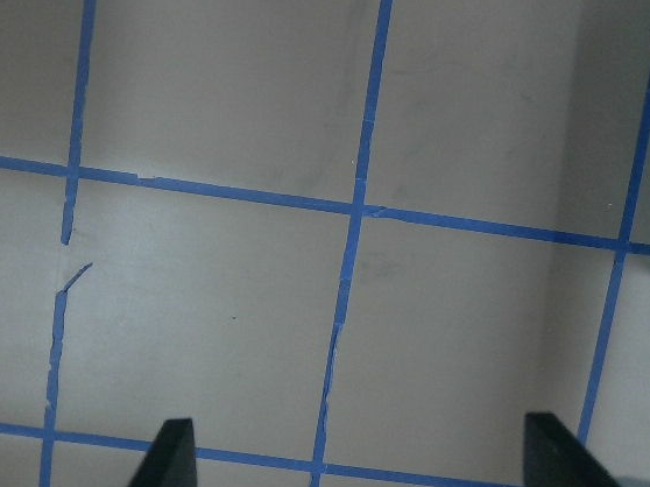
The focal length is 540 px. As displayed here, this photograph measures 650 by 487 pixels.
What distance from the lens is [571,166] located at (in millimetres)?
470

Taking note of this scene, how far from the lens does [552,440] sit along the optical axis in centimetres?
13.0

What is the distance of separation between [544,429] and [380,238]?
34.3 centimetres

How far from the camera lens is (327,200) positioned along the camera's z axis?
0.470 meters

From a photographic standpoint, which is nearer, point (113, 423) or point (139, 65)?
point (139, 65)

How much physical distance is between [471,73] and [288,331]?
0.275 m

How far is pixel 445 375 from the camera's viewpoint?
495 mm

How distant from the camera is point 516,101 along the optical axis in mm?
461

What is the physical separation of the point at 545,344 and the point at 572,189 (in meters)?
0.142

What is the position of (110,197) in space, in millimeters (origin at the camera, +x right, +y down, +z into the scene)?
(-187, -40, 465)

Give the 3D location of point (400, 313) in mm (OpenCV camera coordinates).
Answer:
(67, 63, 486)

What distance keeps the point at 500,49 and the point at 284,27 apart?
0.602 feet

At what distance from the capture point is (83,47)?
17.57 inches

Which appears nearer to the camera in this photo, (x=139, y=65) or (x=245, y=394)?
(x=139, y=65)

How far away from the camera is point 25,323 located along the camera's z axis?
0.479 metres

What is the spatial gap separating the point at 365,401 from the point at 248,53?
32.5 centimetres

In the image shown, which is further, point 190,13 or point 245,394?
point 245,394

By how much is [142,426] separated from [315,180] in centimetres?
27.5

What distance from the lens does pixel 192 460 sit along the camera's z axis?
145mm

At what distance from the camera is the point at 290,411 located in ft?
1.630

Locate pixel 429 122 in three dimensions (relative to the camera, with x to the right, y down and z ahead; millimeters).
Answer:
(90, -104, 461)
